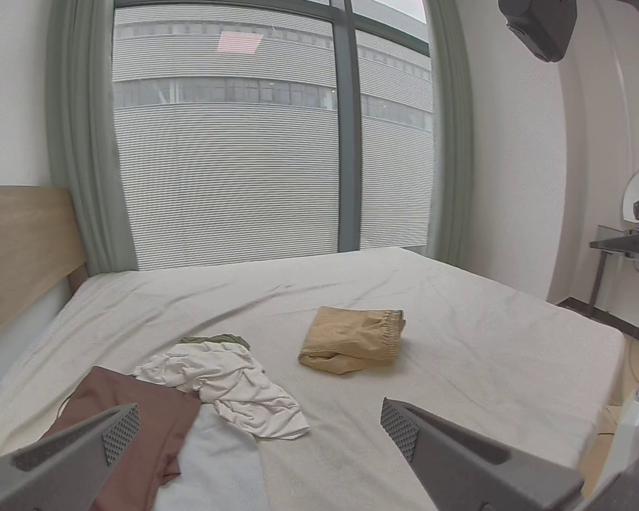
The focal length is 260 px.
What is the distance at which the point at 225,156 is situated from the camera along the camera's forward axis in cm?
136.4

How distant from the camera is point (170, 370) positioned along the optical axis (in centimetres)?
43.6

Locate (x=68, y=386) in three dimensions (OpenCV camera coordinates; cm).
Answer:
(-50.6, 27.4, 33.3)

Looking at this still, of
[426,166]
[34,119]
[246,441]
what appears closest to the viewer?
[246,441]

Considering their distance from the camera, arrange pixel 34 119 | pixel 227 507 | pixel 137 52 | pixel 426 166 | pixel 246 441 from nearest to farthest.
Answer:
1. pixel 227 507
2. pixel 246 441
3. pixel 34 119
4. pixel 137 52
5. pixel 426 166

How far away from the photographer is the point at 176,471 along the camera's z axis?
23.9cm

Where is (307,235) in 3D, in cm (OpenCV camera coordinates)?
(-7.8, -13.3, 171.6)

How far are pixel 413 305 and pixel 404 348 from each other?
11.61 inches

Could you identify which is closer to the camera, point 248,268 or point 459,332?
point 459,332

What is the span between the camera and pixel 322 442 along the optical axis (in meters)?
0.372

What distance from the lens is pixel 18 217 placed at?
1.558ft

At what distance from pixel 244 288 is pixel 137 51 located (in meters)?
1.445

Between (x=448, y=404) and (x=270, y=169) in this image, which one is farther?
(x=270, y=169)

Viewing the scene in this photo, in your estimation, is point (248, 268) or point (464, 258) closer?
point (248, 268)

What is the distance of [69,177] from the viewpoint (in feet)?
2.757

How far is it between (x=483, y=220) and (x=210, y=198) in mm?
2023

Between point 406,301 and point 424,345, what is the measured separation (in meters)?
0.286

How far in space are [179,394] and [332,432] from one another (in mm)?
283

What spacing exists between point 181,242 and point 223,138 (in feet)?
2.099

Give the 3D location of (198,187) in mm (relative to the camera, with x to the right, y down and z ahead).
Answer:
(-655, -392, 1321)

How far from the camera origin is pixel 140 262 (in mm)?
1211

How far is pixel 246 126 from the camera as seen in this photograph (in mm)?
1388

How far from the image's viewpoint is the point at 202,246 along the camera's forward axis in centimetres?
138.3
